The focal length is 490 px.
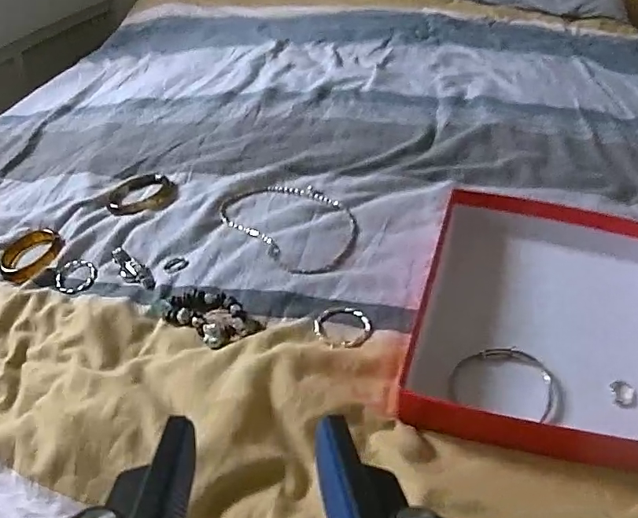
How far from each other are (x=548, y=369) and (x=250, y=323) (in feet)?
0.704

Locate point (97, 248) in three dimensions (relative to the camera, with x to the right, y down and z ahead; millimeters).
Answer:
(-216, -13, 438)

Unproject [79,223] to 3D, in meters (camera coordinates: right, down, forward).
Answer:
(-0.254, -0.042, 0.473)

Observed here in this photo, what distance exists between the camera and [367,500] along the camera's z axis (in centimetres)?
8.3

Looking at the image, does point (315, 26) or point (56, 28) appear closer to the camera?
point (315, 26)

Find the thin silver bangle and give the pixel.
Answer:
(505,383)

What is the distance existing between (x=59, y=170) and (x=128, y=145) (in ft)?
0.343

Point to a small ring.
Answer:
(623, 395)

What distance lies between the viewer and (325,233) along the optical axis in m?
0.423

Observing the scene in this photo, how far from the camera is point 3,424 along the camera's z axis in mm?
277

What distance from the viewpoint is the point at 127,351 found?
0.328 meters

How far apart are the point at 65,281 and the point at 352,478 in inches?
15.68

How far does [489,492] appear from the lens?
0.232m

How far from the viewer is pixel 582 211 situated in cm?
35.9

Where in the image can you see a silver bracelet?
(344,326)

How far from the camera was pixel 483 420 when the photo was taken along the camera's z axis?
24.6 centimetres

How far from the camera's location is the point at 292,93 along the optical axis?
27.77 inches

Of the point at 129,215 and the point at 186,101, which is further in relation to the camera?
the point at 186,101

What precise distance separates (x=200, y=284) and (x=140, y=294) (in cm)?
5.4

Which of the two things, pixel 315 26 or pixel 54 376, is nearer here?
pixel 54 376
